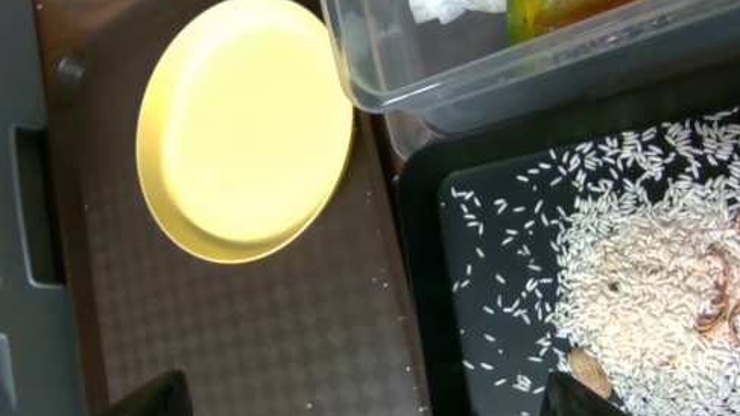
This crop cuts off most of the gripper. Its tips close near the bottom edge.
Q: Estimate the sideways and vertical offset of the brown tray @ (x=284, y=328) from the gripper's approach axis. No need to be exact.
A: left by 5 centimeters; down by 13 centimeters
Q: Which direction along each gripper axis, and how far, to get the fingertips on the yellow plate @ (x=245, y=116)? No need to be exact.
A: left by 9 centimeters; up by 0 centimeters; forward by 29 centimeters
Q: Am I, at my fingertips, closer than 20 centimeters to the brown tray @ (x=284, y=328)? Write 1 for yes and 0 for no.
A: 0
